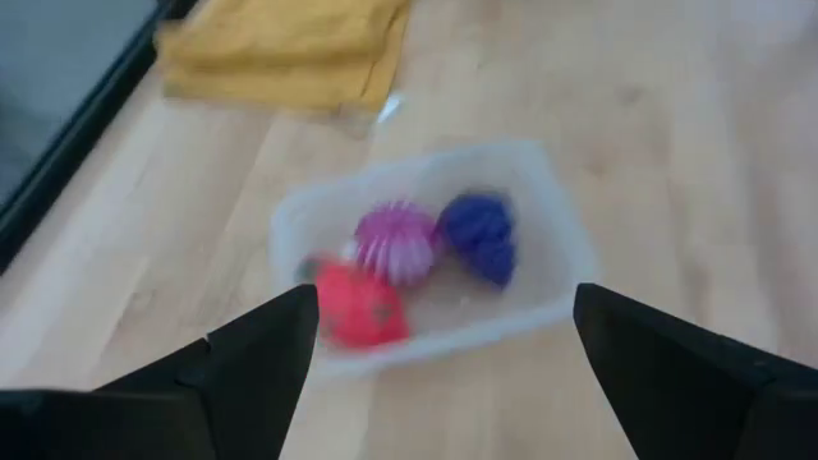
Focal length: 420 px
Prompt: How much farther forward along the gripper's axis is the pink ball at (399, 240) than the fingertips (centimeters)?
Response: 13.9 cm.

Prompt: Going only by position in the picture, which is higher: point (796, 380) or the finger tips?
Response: The finger tips.

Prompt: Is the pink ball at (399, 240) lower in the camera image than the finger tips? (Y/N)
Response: N.

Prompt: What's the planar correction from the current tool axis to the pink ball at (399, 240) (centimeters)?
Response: 1.8 cm to the left, 3.4 cm down.

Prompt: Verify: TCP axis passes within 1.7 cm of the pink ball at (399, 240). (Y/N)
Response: N.

